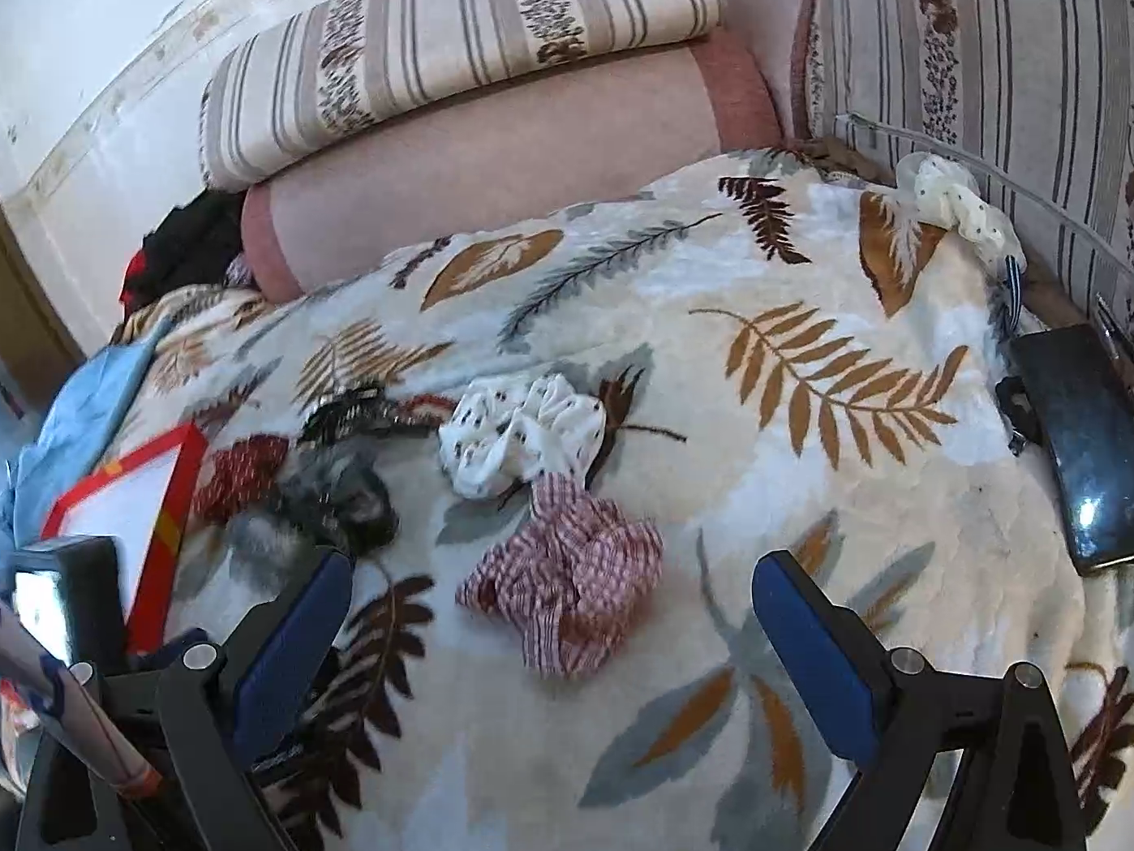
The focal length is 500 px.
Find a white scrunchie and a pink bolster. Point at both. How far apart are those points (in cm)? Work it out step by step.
White scrunchie: pixel (522, 433), depth ≈ 25.6 cm
Pink bolster: pixel (494, 174), depth ≈ 57.6 cm
Difference in the image plane ≈ 31.5 cm
Depth difference = 57.6 - 25.6 = 32.0 cm
Straight-line distance = sqrt(difference in the image plane^2 + depth difference^2) = sqrt(31.5^2 + 32.0^2) = 44.9 cm
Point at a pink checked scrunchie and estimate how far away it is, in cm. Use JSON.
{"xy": [567, 579], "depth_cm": 18.4}
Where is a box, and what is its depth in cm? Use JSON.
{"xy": [129, 498], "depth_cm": 35.4}
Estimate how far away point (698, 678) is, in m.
0.164
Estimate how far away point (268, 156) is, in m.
0.526
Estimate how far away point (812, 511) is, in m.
0.201
